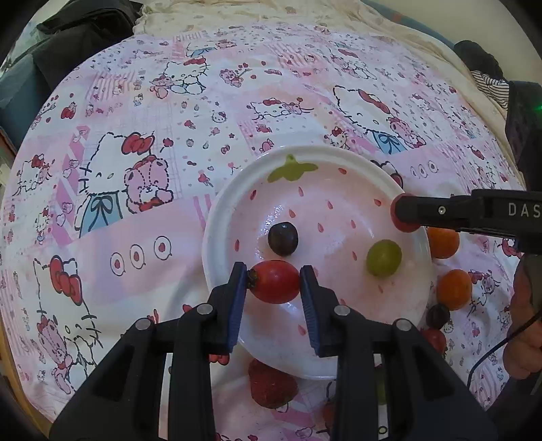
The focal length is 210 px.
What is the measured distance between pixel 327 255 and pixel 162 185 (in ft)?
0.498

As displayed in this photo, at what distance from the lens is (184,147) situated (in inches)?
7.20

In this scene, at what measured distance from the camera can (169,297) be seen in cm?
13.2

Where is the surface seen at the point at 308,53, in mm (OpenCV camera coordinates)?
(68, -313, 303)

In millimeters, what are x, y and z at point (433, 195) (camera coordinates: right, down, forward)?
(190, -26, 192)

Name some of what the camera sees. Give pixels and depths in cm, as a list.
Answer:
- green grape (383, 257): 15.3 cm
- strawberry (271, 387): 9.9 cm
- dark grape (283, 238): 15.6 cm
- red cherry tomato (275, 282): 11.2 cm

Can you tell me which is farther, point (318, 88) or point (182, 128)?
point (318, 88)

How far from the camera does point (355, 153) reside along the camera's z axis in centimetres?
19.2

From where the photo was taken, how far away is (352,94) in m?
0.257

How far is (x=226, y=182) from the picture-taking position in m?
0.160

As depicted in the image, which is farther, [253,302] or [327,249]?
[327,249]

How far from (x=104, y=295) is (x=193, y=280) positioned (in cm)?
8.0

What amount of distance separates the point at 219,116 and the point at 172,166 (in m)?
0.084

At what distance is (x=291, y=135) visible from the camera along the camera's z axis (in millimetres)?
200

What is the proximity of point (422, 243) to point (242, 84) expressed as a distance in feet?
0.975

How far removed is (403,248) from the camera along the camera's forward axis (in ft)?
0.567

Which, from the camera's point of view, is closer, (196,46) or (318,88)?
(318,88)

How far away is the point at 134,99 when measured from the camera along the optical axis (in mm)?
206
